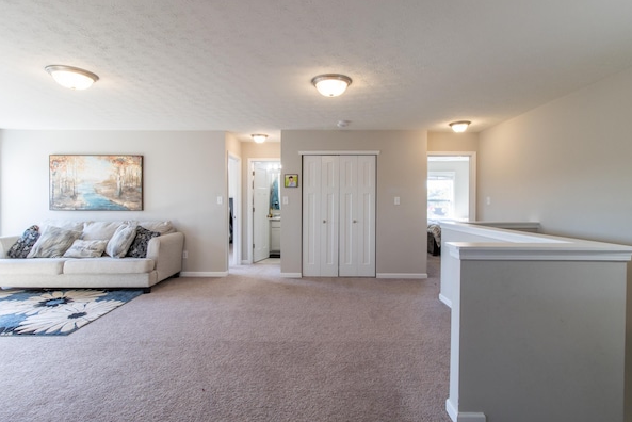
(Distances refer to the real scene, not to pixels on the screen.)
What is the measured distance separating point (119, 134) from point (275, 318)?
12.7ft

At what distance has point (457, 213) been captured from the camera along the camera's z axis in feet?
27.1

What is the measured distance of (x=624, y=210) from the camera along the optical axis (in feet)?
8.09

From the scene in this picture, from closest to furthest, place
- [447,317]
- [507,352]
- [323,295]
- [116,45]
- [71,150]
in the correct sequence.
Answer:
[507,352] → [116,45] → [447,317] → [323,295] → [71,150]

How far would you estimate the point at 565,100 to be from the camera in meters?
3.04

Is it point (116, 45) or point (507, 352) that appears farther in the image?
point (116, 45)

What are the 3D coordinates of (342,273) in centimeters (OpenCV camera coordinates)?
(43, 99, 463)

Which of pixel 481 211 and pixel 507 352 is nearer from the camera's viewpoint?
pixel 507 352

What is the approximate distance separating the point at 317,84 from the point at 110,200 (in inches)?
154

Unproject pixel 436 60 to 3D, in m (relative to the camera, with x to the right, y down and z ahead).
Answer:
(0.94, -1.18, 2.25)

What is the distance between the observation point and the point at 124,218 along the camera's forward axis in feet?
15.1

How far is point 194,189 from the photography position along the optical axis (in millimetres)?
4599

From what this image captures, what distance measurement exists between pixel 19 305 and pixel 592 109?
638 centimetres

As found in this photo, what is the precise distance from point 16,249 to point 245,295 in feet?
10.7

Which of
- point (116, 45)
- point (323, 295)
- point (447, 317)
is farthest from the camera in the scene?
point (323, 295)

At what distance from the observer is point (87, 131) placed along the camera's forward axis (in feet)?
14.9

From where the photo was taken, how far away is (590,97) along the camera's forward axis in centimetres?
274

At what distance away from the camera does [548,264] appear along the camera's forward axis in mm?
1609

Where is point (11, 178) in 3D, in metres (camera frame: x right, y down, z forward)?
(-4.82, -0.52, 4.54)

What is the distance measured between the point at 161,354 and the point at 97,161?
3.68 meters

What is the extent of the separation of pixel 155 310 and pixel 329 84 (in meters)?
3.01

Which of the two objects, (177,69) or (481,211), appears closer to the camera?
(177,69)

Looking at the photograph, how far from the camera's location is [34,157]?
4.54 meters
